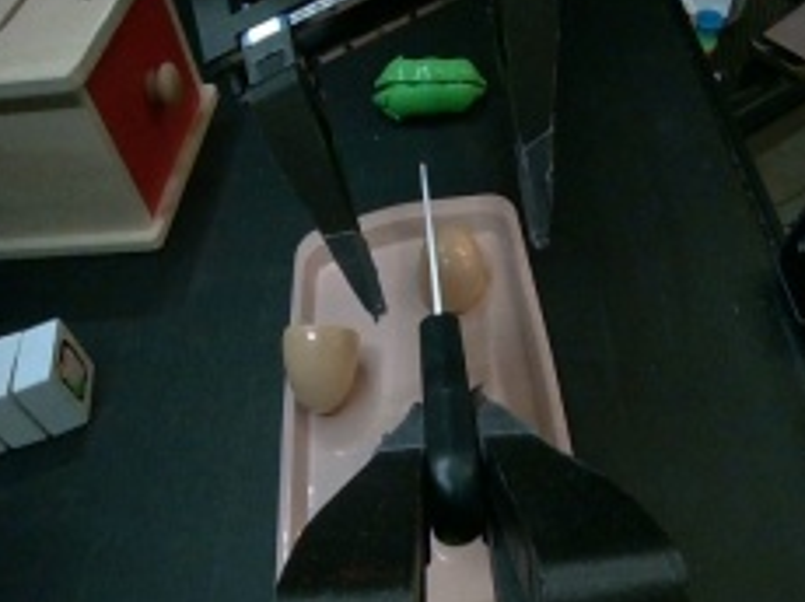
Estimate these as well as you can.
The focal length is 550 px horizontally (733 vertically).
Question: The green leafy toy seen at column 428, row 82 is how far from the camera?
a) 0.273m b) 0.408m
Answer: b

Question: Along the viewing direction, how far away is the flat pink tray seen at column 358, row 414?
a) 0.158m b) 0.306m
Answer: b

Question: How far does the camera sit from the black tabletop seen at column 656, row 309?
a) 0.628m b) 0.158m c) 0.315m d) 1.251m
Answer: c

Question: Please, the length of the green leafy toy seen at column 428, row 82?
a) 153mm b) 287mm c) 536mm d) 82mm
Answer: d

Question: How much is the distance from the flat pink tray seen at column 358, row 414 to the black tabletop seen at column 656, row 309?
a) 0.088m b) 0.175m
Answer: b

